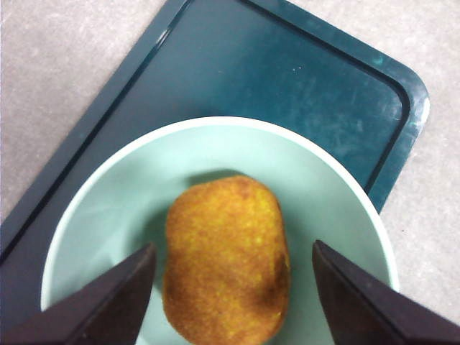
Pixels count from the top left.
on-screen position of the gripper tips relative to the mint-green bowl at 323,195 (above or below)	Below
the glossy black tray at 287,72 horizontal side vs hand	Right
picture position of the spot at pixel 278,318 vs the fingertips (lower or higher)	Lower
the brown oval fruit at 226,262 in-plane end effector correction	Left: 0.4 centimeters / down: 0.5 centimeters
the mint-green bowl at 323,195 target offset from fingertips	Right: 3.5 centimeters / up: 1.6 centimeters / forward: 1.7 centimeters
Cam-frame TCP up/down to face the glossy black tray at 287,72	Up
